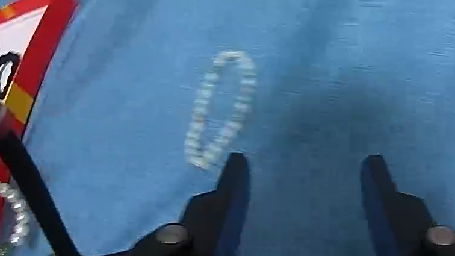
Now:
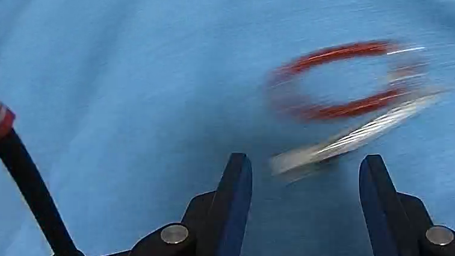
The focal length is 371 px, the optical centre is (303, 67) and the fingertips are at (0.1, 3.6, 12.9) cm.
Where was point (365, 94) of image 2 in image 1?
out of view
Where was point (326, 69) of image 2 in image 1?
out of view
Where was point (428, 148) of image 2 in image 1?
out of view
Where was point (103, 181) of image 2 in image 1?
[302, 158]
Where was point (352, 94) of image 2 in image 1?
out of view
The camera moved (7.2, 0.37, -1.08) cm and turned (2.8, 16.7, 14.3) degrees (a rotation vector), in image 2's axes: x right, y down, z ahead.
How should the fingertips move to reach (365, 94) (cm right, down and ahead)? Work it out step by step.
Same point in image 1: out of view, so can't triangulate
Depth: about 17.7 cm
Right of the camera = (x - centre x) * depth / focal length = (365 - 303) * 17.7 / 371 = 3.0 cm
Down from the camera = (y - centre y) * depth / focal length = (94 - 67) * 17.7 / 371 = 1.3 cm
From the fingertips = (right, down, depth) - fingertips = (3.0, 1.3, 17.7) - (0.1, 3.6, 12.9) = (2.9, -2.3, 4.8) cm
Between the fingers? no
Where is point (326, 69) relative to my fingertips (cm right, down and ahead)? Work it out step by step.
Same point in image 1: out of view, so can't triangulate
Depth: about 18.8 cm
Right of the camera = (x - centre x) * depth / focal length = (326 - 303) * 18.8 / 371 = 1.2 cm
Down from the camera = (y - centre y) * depth / focal length = (69 - 67) * 18.8 / 371 = 0.1 cm
From the fingertips = (right, down, depth) - fingertips = (1.2, 0.1, 18.8) - (0.1, 3.6, 12.9) = (1.1, -3.5, 5.9) cm
Between the fingers? no
